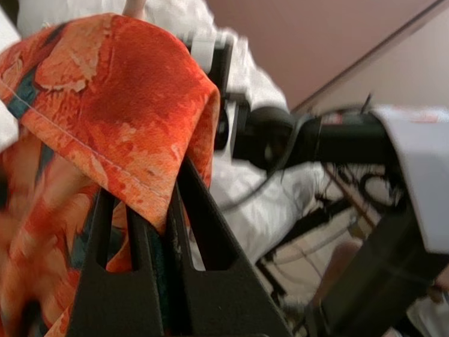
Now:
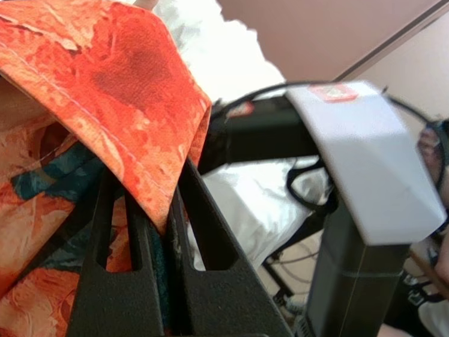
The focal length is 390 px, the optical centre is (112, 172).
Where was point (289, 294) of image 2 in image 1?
[283, 294]
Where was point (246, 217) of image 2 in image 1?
[238, 218]
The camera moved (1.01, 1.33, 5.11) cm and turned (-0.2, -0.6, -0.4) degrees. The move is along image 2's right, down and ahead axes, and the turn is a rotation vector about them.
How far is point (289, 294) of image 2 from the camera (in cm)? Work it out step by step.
Match in image 1: (283, 294)
Lens distortion: small
With the camera's turn undone = (283, 294) rotated by (0.2, 0.6, 0.4) degrees = (287, 294)
Parallax in x = 287 - 289 = -2 px, too small to triangulate
Depth ≈ 180.7 cm
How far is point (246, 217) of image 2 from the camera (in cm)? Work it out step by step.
Match in image 1: (238, 218)
Lens distortion: small
With the camera's turn undone = (238, 218) rotated by (0.2, 0.6, 0.4) degrees = (242, 218)
Parallax in x = 242 - 246 = -4 px, too small to triangulate
Depth ≈ 110.0 cm
